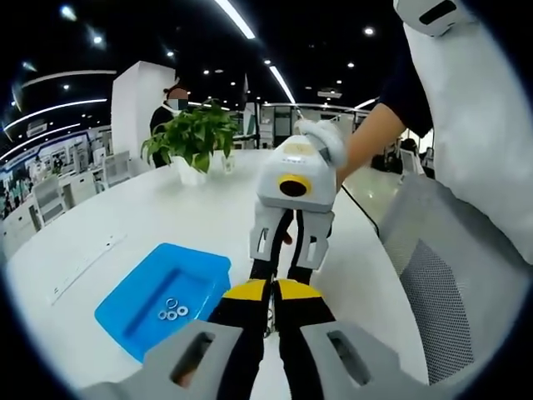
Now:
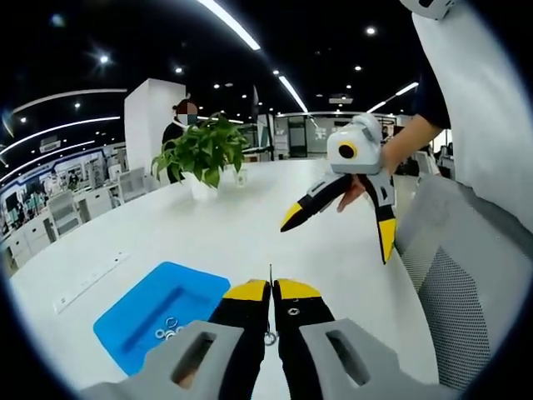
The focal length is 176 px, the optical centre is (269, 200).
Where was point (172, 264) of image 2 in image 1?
[170, 245]
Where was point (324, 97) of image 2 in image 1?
[313, 89]
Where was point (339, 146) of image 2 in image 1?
moved
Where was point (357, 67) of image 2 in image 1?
[350, 64]
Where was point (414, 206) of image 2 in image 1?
[396, 200]
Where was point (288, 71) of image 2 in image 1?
[280, 61]
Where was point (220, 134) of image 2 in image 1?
[212, 120]
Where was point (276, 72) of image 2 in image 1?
[267, 61]
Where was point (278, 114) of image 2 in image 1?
[265, 103]
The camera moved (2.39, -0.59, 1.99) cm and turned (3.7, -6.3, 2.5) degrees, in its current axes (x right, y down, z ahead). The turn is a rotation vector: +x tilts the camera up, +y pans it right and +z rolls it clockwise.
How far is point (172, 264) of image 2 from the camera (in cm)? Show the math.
Match in image 1: (170, 245)
Lens distortion: too large to triangulate
Depth ~ 21.5 cm
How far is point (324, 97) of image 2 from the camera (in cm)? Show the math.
Match in image 1: (313, 89)
Lens distortion: too large to triangulate
Depth ~ 471.4 cm
